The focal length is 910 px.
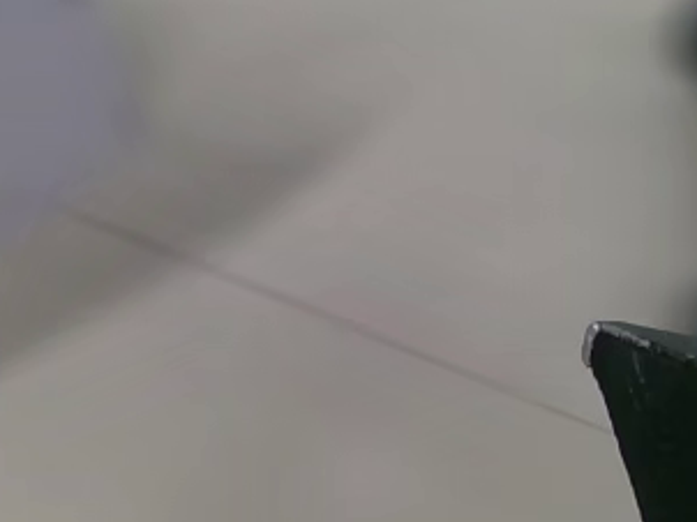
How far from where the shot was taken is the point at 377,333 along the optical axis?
0.816 ft

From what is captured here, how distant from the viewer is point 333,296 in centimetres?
26.2

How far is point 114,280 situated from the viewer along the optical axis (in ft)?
0.90

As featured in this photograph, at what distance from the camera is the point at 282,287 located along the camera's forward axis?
0.876 feet

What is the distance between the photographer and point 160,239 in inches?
11.32

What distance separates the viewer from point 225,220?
11.56 inches

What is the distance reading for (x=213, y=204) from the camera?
0.985 ft

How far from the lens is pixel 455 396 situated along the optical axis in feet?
0.74
